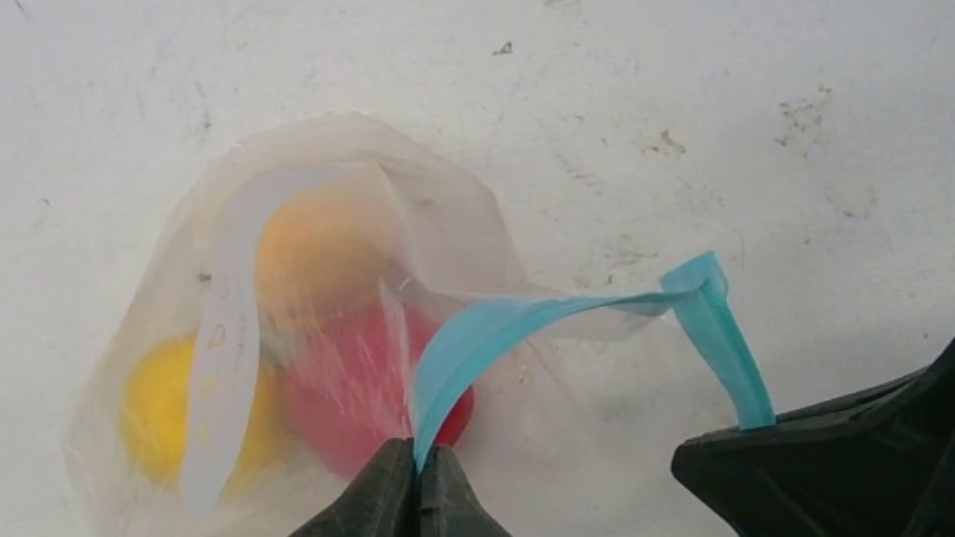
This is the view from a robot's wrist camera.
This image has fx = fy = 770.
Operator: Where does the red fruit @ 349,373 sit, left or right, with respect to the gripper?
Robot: left
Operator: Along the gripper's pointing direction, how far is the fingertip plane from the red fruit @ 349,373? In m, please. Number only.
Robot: 0.118
